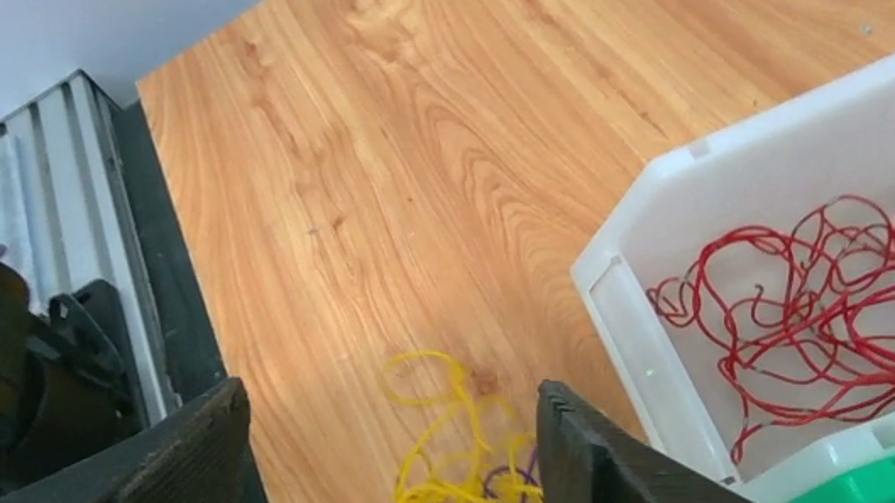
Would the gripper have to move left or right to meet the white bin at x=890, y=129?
Horizontally, the white bin is offset from the gripper to the right.

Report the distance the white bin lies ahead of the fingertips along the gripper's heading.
For the fingertips to be even with the white bin, the arm must advance 13 cm.

